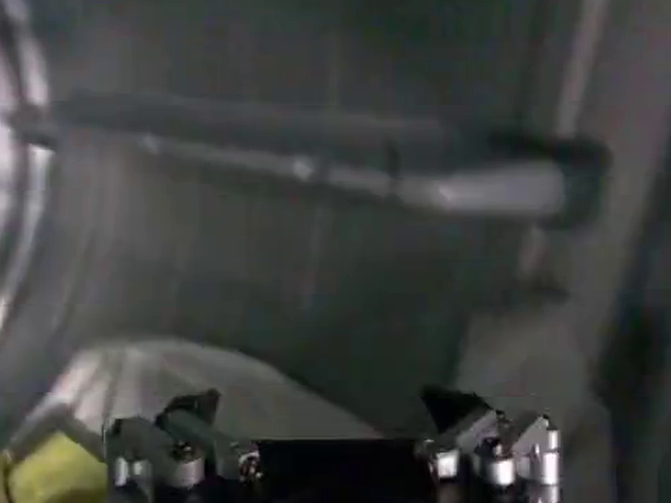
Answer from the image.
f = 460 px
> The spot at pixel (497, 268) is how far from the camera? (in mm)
274 millimetres
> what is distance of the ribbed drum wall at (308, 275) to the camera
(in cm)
30.1 centimetres
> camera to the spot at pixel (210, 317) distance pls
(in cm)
30.9 centimetres
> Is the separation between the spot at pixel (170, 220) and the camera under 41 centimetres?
yes
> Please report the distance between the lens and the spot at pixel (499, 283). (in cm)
27.3 centimetres
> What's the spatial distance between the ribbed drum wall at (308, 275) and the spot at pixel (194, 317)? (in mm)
85 millimetres
